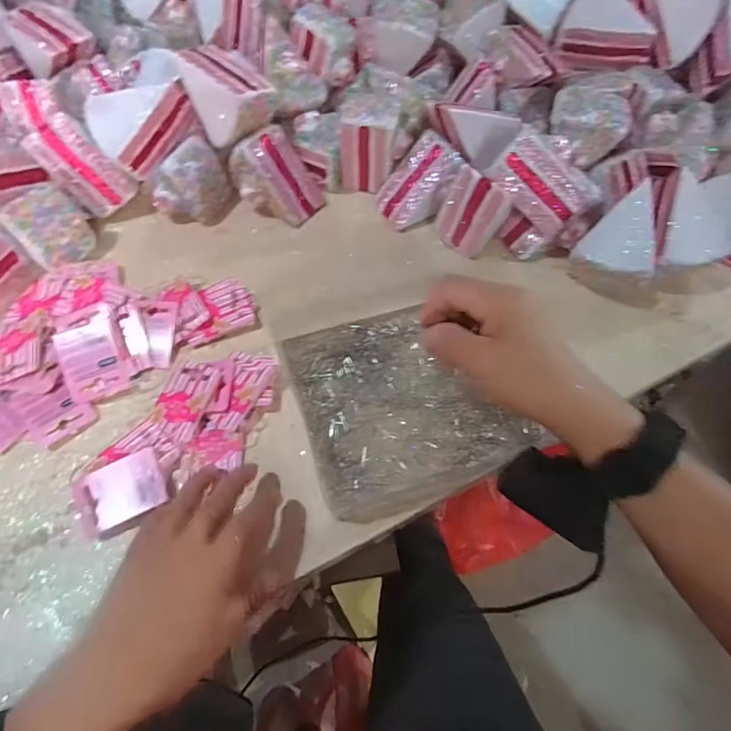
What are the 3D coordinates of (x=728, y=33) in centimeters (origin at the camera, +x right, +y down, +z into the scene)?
(36.4, -33.3, 49.0)

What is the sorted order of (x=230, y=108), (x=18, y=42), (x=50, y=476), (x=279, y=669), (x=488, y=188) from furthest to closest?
(x=279, y=669) → (x=18, y=42) → (x=230, y=108) → (x=488, y=188) → (x=50, y=476)

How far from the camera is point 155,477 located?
0.360 meters

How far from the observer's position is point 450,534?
105.2 cm

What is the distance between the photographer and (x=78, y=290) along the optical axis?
1.418ft

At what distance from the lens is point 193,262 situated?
1.597 feet

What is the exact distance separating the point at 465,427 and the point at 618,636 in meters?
1.013

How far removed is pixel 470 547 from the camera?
1.029m

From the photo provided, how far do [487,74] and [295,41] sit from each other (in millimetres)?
202

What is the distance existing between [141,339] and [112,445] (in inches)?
3.74

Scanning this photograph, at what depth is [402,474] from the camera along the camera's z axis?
0.376 m

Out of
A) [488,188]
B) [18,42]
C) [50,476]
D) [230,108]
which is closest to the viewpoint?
[50,476]

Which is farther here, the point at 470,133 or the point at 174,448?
the point at 470,133

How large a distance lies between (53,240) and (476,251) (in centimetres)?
40.2

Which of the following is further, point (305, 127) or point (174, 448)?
point (305, 127)

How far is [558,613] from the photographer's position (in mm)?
1187

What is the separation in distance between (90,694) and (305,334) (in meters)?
0.292

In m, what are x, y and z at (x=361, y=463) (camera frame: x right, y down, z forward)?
(-0.004, 0.078, 0.378)

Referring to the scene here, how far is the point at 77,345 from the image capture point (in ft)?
1.307

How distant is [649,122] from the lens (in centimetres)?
48.5

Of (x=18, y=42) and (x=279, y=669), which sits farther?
(x=279, y=669)

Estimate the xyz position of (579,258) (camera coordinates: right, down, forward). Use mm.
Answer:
(196, -98, 444)

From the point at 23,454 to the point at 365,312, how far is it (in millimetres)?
309
